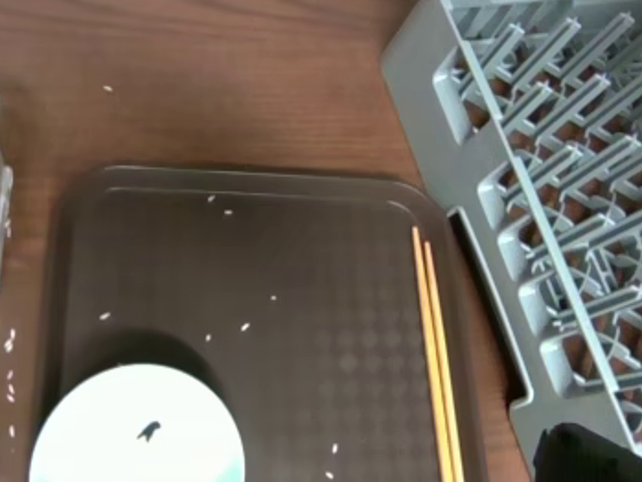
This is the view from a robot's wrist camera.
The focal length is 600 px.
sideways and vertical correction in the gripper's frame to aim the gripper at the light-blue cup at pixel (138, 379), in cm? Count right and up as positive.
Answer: [-7.2, -16.3]
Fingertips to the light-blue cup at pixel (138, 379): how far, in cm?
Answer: 28.4
